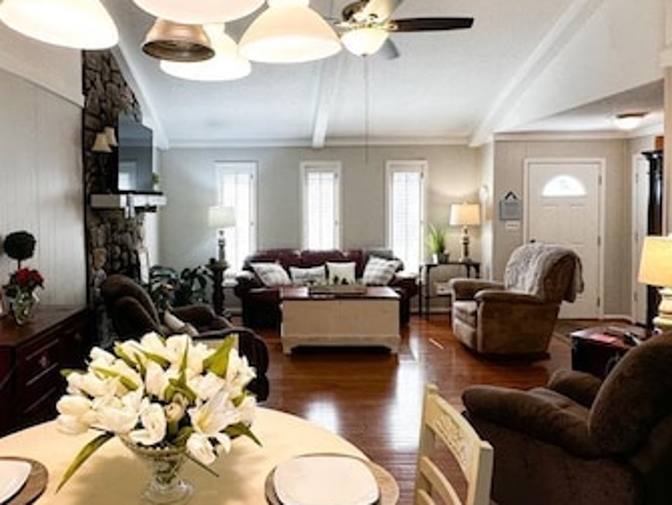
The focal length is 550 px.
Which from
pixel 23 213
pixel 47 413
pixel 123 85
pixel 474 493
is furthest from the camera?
pixel 123 85

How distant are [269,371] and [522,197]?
4.15 metres

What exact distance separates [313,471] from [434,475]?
1.14 ft

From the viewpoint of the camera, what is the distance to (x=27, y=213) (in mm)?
3467

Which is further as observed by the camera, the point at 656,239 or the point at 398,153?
the point at 398,153

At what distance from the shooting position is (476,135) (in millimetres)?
7913

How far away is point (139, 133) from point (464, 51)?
330cm

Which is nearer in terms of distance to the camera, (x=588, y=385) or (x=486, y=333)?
(x=588, y=385)

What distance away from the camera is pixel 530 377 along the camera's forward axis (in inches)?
203

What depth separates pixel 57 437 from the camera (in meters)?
1.58

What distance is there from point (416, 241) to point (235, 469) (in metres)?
7.02

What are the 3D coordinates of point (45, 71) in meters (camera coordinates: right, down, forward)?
(-2.07, -1.29, 3.62)

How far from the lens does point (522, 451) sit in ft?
8.62

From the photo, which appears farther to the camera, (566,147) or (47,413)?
(566,147)

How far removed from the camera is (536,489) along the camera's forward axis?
260cm

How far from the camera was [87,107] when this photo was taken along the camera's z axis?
448 cm

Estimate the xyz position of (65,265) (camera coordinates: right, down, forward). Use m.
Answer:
(-2.15, 0.10, 4.14)

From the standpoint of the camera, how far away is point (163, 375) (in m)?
1.18

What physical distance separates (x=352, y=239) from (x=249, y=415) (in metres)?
6.96

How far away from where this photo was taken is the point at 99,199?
465 centimetres

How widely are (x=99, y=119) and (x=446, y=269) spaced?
5.21 metres

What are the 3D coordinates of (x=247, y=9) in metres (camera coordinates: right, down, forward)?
(-0.20, -0.55, 1.19)

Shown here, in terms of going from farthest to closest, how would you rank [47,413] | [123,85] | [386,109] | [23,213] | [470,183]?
1. [470,183]
2. [386,109]
3. [123,85]
4. [23,213]
5. [47,413]
